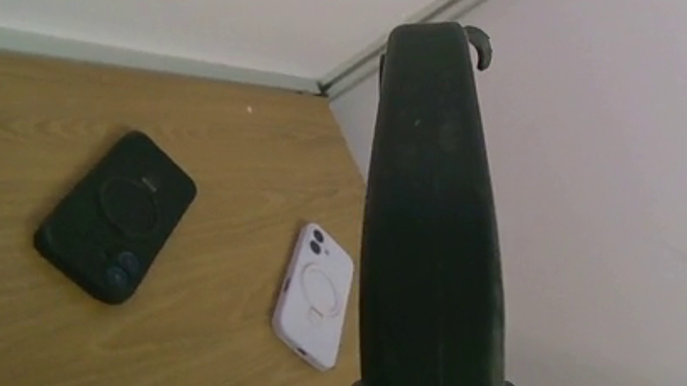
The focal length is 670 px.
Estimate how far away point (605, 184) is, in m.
0.814
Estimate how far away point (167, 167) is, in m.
0.552
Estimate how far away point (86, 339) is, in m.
0.429
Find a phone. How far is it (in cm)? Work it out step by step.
Pixel: (105, 235)
Edge pixels: (78, 182), (160, 250)
Span in the image = √((160 − 78)² + (250 − 182)²) = 107 px
Physical span ≈ 7.6 cm
Depth = focal length × physical span ÷ span in the image = 670 × 7.6 ÷ 107 = 47.6 cm
